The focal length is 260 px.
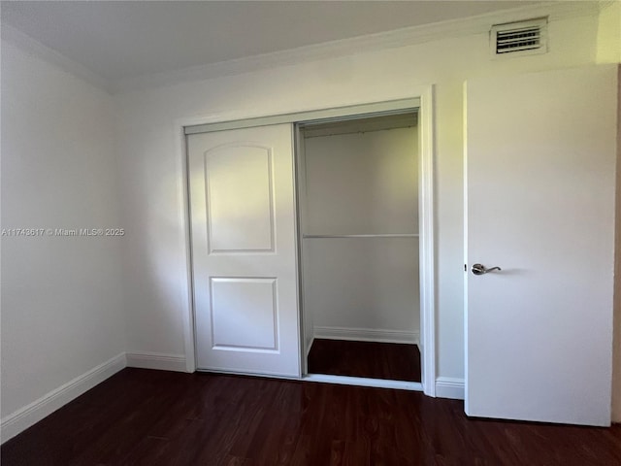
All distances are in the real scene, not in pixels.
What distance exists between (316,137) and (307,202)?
693 millimetres

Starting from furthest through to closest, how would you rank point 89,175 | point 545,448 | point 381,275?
point 381,275 → point 89,175 → point 545,448

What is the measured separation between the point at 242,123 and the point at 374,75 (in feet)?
3.33

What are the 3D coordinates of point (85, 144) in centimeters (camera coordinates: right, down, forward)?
(-173, -68, 202)

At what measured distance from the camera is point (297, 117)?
194 centimetres

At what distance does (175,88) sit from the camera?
2111 millimetres

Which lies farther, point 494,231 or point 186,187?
point 186,187

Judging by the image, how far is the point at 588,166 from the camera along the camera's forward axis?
145 cm

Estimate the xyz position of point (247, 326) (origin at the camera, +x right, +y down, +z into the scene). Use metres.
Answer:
(-0.51, 0.76, 2.13)

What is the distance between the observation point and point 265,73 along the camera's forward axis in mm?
1951

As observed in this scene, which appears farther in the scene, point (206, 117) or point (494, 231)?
point (206, 117)

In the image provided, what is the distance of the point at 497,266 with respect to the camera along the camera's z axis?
5.12 feet

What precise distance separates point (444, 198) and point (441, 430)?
1407mm

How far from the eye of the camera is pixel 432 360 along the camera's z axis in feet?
5.93

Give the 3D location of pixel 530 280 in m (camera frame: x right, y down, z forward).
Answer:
(1.28, 0.27, 1.53)

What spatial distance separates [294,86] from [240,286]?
5.19ft

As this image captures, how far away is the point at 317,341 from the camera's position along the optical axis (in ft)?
9.23

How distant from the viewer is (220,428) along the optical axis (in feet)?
5.22

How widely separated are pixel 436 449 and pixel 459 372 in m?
0.55

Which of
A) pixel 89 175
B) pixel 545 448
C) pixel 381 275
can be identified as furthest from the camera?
pixel 381 275

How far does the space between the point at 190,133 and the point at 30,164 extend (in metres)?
1.00

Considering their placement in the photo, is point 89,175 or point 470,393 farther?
point 89,175

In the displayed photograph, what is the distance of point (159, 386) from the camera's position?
6.64 feet
